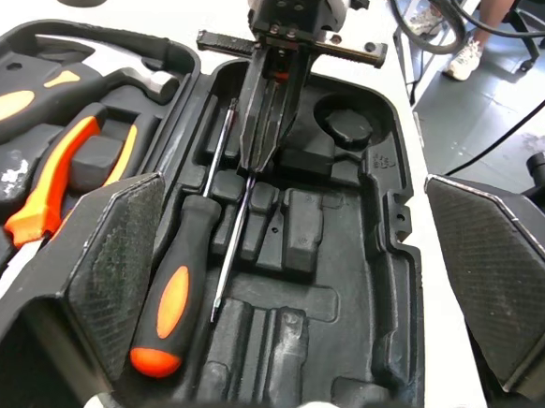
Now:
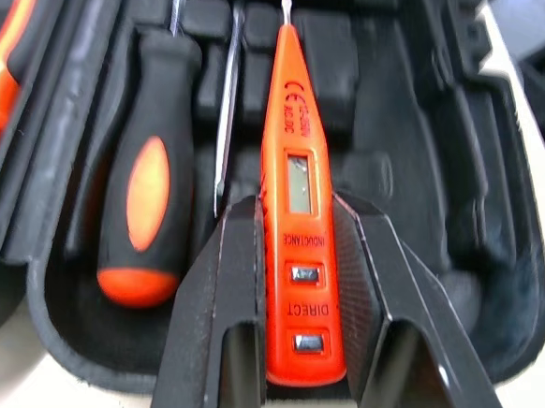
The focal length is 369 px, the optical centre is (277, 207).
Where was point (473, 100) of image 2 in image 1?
[396, 261]
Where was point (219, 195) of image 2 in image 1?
[216, 307]
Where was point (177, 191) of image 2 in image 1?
[191, 302]
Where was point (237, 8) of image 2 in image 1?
[249, 182]
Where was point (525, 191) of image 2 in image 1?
[419, 331]
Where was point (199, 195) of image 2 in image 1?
[204, 304]
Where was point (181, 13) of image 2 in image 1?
[212, 184]
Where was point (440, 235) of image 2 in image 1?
[368, 354]
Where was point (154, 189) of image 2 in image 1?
[177, 299]
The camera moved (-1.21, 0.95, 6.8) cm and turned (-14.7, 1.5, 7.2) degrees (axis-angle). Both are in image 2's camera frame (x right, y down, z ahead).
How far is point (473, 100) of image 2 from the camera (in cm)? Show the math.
In image 1: (396, 261)
Lens distortion: small
With the camera's turn undone = (396, 261) rotated by (14.7, -1.5, -7.2) degrees = (385, 151)
Disparity in x = 385 - 473 = -88 px
Pixels from centre = 385 - 277 = 108 px
Depth = (focal length * move right - pixels from centre * move ahead) / disparity = (369 * (-1.21) - 108 * 6.8) / (-88) = (-446.49 - 734.4) / (-88) = -1180.89 / (-88) = 13.4 cm
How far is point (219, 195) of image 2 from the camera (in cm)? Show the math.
In image 1: (216, 307)
Lens distortion: small
With the camera's turn undone = (216, 307) rotated by (14.7, -1.5, -7.2) degrees = (215, 218)
Disparity in y = 218 - 195 = 23 px
Pixels from centre = 218 - 207 = 11 px
Depth = (focal length * move down - pixels from centre * move ahead) / disparity = (369 * 0.95 - 11 * 6.8) / 23 = (350.55 - 74.8) / 23 = 275.75 / 23 = 12.0 cm
